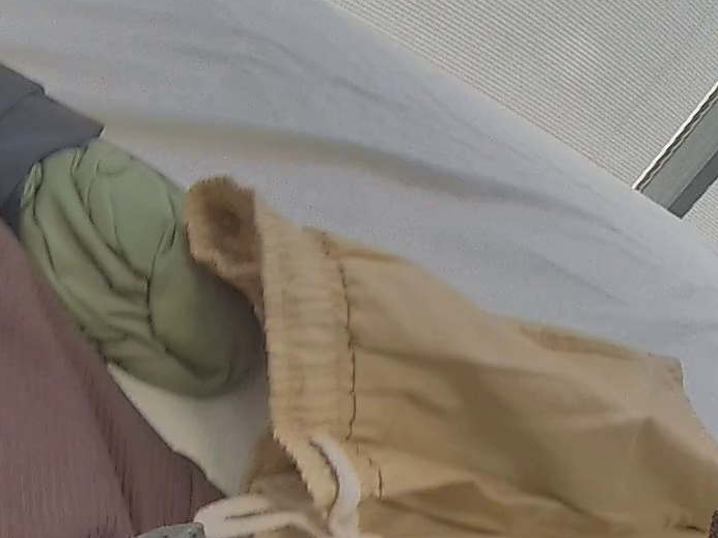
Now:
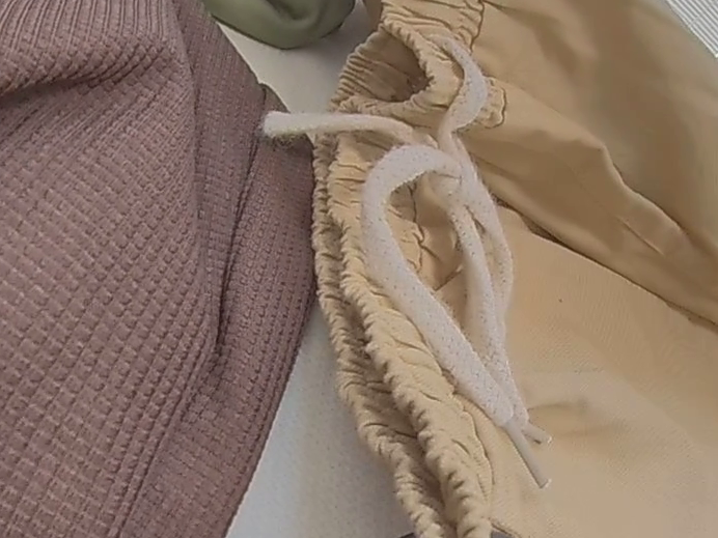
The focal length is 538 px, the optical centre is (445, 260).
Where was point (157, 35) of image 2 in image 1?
[99, 507]
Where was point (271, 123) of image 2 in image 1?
[198, 528]
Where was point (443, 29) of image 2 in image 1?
[323, 428]
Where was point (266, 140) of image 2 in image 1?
[197, 535]
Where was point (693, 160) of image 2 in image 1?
[559, 461]
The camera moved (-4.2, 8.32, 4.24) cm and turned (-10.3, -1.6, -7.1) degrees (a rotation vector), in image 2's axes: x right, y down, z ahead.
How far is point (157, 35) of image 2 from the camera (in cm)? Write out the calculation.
Same point in image 1: (99, 507)
Lens distortion: too large to triangulate
Estimated depth ~ 10.2 cm
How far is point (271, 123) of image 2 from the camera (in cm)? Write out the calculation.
Same point in image 1: (198, 528)
Lens distortion: too large to triangulate
Estimated depth ~ 13.2 cm
